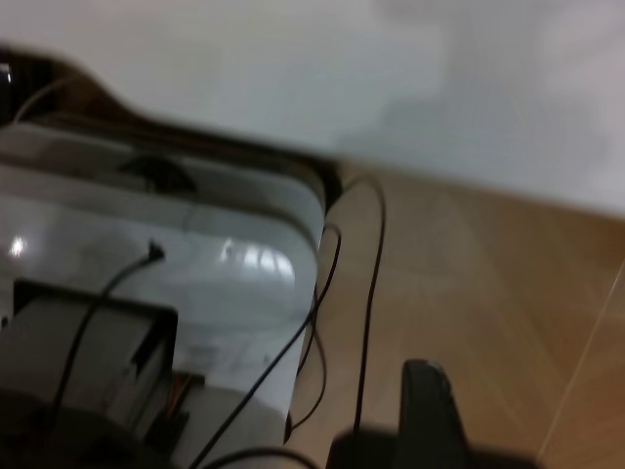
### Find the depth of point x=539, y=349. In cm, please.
Approx. 83.9 cm

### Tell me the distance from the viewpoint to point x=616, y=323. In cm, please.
Approx. 81.9 cm

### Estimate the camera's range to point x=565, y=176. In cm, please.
Approx. 36.7 cm

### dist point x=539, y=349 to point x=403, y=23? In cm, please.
Approx. 63.3 cm

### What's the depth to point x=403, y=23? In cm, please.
Approx. 33.7 cm

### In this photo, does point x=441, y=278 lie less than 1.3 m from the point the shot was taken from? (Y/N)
Y

